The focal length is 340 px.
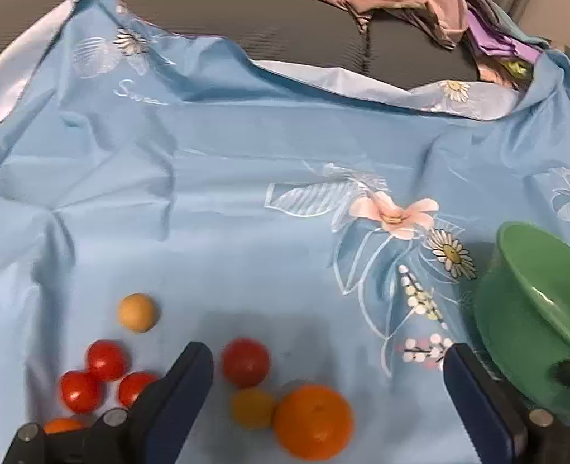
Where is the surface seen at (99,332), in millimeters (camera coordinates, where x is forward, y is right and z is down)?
(207, -132, 66)

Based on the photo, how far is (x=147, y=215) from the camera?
0.26 m

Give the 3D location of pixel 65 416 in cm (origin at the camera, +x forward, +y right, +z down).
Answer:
(15.5, -14.0, 10.7)

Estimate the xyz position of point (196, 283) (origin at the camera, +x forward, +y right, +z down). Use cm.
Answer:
(25.4, -6.8, 3.8)

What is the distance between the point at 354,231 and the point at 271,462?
197mm

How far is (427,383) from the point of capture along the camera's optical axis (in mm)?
201

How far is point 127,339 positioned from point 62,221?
4.47 inches

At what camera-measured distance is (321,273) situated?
284 millimetres

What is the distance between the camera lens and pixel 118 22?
38.4cm

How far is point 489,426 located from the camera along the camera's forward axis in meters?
0.07

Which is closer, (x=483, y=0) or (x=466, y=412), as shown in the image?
(x=466, y=412)

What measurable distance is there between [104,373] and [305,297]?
0.518 feet

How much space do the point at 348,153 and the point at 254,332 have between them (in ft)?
0.92

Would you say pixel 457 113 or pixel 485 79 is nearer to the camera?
pixel 457 113

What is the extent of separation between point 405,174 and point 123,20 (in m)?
0.45

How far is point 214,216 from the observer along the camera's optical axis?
28.4cm

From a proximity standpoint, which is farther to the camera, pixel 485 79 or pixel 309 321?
pixel 485 79

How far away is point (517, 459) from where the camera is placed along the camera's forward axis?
0.05 meters

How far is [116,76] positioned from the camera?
16.75 inches

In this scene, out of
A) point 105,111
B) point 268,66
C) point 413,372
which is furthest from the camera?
point 268,66

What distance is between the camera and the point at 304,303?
0.852ft

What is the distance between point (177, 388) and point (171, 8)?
522 millimetres

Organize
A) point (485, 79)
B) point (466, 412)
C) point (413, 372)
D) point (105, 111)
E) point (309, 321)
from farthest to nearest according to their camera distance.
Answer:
point (485, 79)
point (105, 111)
point (309, 321)
point (413, 372)
point (466, 412)
